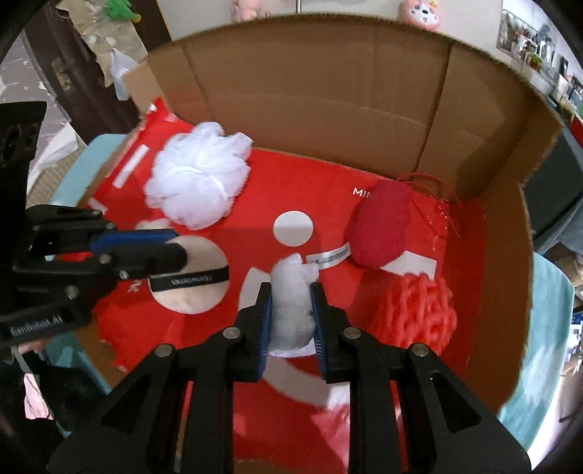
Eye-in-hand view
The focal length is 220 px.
From the lens, the surface at column 353, row 247 is about 153 mm away.
Ranking the surface at column 237, row 128 and the surface at column 446, row 250 by depth, the farther comes out as the surface at column 237, row 128.
The estimated depth of the surface at column 291, row 316 from the camera is 96 mm.
